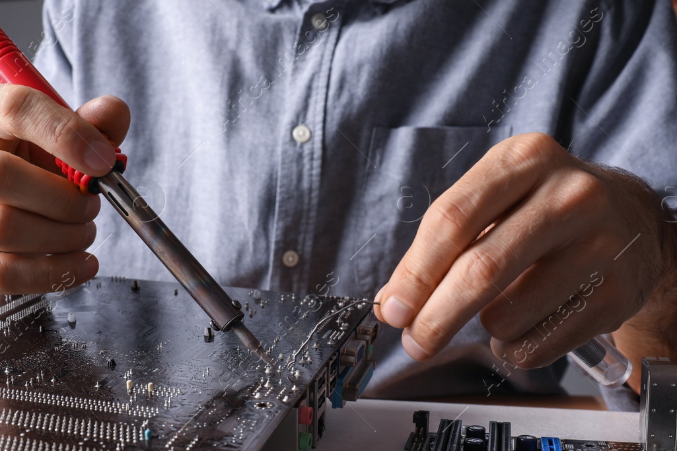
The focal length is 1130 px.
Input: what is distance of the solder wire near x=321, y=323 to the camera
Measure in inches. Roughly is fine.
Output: Depth: 23 inches.
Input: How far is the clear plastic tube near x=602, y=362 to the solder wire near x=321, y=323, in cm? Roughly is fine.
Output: Around 15 centimeters, point to point.
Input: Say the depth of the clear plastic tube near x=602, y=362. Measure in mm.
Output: Depth: 587 millimeters.
